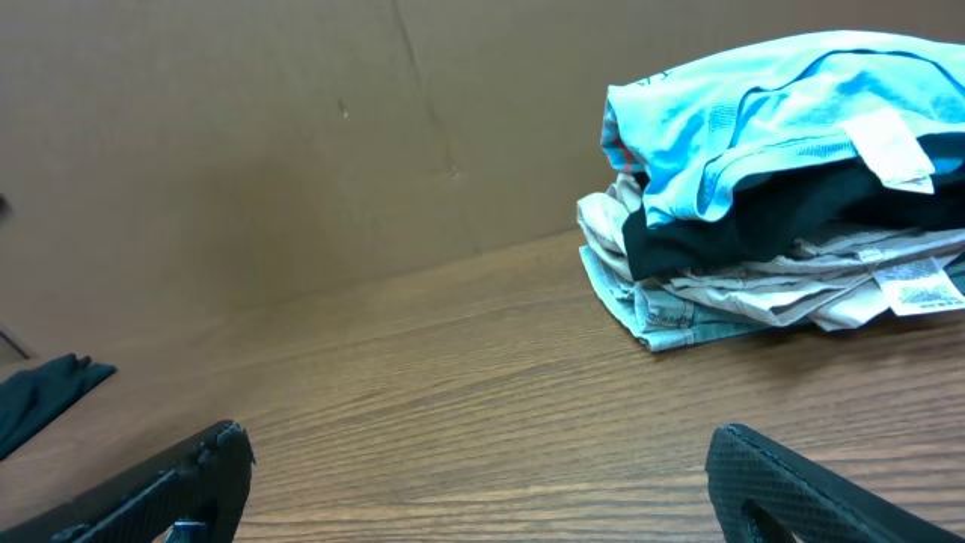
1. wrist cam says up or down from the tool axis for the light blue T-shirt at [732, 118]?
Up
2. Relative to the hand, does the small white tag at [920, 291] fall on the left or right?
Right
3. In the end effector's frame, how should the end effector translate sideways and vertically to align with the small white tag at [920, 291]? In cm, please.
Right: 26.2 centimeters; down: 6.1 centimeters
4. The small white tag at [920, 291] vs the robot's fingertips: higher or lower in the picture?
Higher
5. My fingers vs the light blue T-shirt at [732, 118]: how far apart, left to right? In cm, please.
Right: 16.2 centimeters
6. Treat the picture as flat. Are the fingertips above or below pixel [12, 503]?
Above
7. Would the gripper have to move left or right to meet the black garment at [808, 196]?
Right
